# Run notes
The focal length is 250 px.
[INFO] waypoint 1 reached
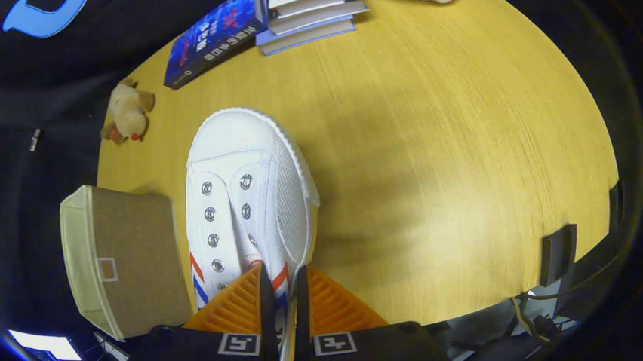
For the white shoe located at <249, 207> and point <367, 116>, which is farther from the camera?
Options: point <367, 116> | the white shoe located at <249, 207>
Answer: point <367, 116>
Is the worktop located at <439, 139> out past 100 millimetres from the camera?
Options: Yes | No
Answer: Yes
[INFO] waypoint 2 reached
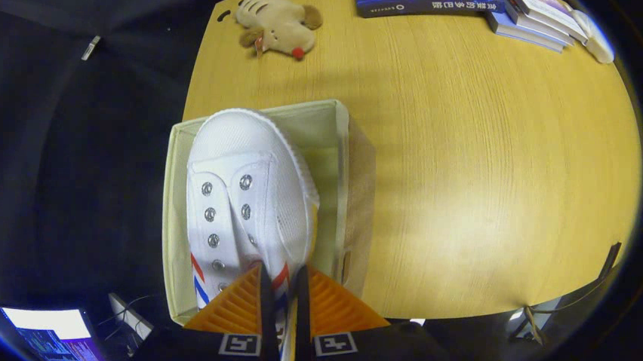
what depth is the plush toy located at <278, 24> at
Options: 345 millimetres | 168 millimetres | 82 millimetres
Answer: 345 millimetres
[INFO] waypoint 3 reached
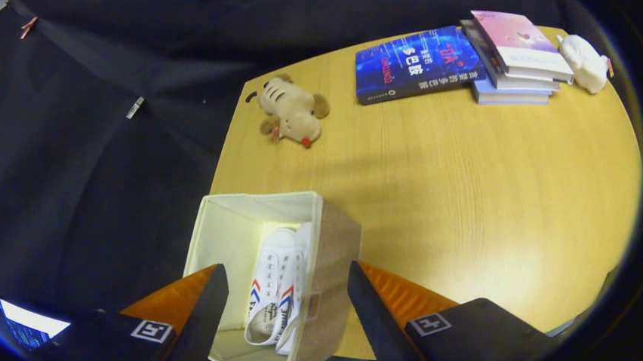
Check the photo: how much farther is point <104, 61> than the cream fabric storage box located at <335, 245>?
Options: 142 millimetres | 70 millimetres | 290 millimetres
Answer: 290 millimetres
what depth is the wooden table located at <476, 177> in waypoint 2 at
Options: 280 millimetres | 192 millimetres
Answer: 280 millimetres
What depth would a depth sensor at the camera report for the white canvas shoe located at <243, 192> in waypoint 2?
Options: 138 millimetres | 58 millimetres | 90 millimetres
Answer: 138 millimetres
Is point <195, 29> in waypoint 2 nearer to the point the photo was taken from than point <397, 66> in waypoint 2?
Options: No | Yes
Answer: No
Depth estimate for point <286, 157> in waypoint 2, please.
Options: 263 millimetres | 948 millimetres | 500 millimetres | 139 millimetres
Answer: 139 millimetres
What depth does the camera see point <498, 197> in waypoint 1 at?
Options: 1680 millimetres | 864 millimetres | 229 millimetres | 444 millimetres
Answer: 229 millimetres
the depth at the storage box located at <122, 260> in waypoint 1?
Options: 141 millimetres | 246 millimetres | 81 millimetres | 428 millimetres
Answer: 246 millimetres
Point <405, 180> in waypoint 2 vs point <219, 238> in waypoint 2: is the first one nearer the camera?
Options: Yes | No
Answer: No
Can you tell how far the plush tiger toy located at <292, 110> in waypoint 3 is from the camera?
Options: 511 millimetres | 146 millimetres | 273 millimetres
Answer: 511 millimetres
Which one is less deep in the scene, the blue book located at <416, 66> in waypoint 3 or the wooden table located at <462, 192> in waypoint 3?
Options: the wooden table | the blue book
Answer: the wooden table
